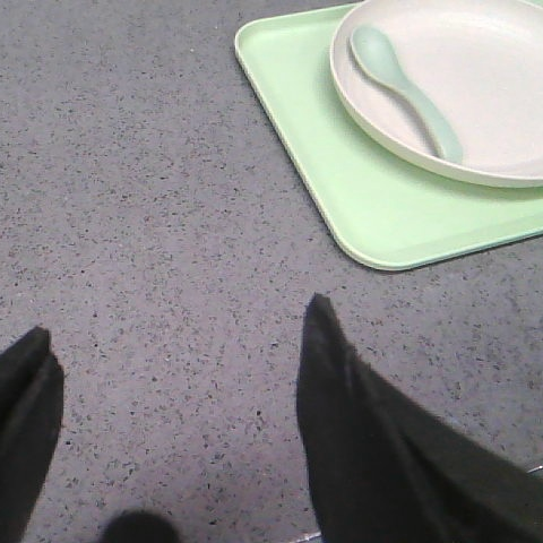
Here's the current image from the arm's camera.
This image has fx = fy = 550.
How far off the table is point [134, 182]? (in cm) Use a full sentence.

Measured up from the table, point [134, 182] is at 0.0 cm.

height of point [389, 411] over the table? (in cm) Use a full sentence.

Measured up from the table, point [389, 411] is at 21.5 cm.

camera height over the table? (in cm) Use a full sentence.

The camera is 29.7 cm above the table.

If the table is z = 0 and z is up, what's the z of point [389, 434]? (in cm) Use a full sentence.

Relative to the table, the height of point [389, 434] is 21.7 cm.

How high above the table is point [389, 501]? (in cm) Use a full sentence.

Measured up from the table, point [389, 501] is at 21.3 cm.

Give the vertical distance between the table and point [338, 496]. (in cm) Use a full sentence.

Measured up from the table, point [338, 496] is at 19.5 cm.

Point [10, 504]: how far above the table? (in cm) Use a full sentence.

Relative to the table, the height of point [10, 504] is 20.0 cm.

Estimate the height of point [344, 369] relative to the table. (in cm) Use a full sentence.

Point [344, 369] is 20.6 cm above the table.

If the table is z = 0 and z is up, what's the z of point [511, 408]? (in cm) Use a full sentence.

Measured up from the table, point [511, 408] is at 0.0 cm.

